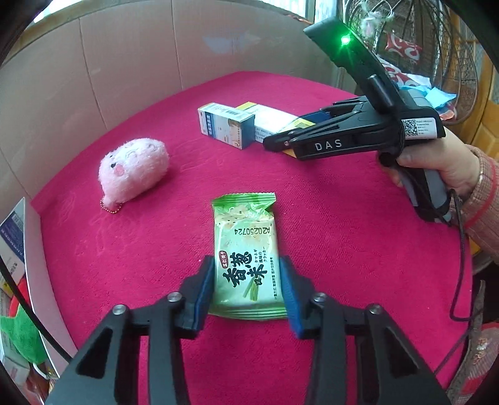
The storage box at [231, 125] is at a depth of 0.200 m.
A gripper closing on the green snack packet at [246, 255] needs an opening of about 0.039 m.
